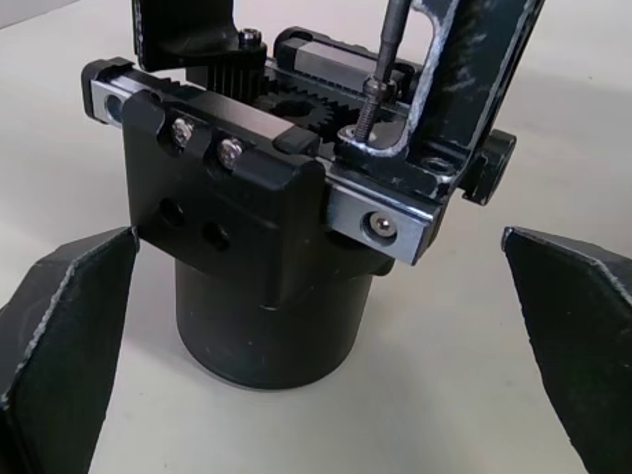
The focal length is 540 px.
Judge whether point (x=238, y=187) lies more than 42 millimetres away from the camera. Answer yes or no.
Yes

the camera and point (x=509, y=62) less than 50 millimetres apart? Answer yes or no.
No

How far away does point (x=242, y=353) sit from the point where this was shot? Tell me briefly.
Approximately 119 millimetres.

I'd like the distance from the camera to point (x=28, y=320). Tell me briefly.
It's 64 millimetres away.

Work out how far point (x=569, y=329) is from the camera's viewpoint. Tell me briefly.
Looks like 84 millimetres.

